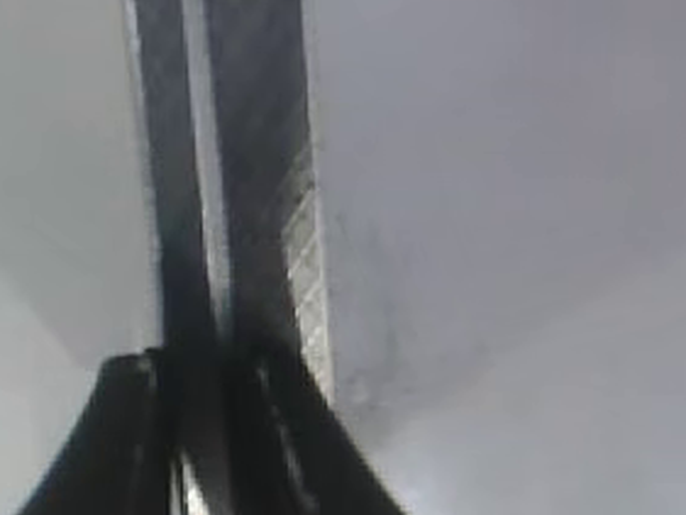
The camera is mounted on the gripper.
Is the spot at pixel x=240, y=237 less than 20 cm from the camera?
Yes.
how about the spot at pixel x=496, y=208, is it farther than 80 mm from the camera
Yes.
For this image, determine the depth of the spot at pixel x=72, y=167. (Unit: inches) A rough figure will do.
I'd say 5 in.
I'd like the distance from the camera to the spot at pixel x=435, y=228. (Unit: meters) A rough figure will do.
Maybe 0.14 m.
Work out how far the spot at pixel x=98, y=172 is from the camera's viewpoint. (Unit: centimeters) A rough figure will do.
Roughly 14 cm from the viewpoint.
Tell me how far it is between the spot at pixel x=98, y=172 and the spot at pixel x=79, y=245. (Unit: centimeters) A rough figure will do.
They're about 1 cm apart.
